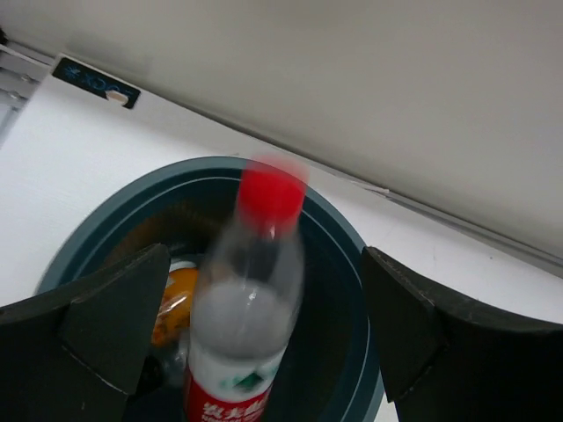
How far into the scene is the spot at pixel 184,14, counting from the camera, in metres? Answer: about 0.356 m
What's the distance to the spot at pixel 527,396 from the camera position, in metres? Answer: about 0.055 m
Which sits further from the lens, the spot at pixel 420,69 or the spot at pixel 562,188? Answer: the spot at pixel 562,188
Report the point-to-point distance between the spot at pixel 420,69 and the spot at pixel 484,78. Measure in metres. Answer: about 0.061 m
